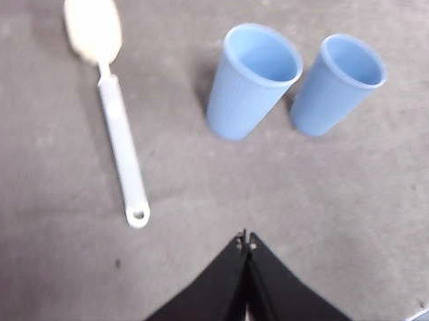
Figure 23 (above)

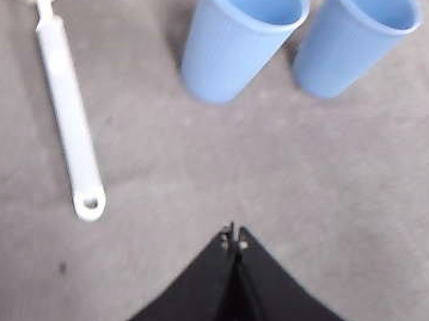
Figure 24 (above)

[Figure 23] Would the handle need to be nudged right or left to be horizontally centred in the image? right
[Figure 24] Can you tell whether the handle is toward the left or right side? left
